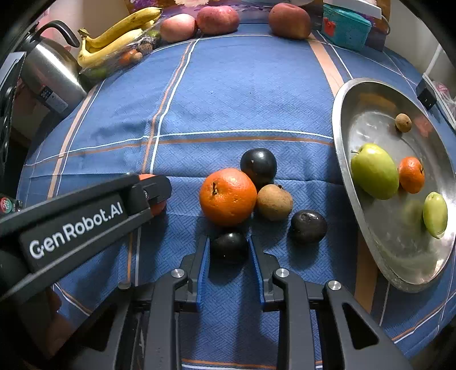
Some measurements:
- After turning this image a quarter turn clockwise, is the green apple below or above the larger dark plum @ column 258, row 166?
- Below.
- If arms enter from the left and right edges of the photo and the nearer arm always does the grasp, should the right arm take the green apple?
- Yes.
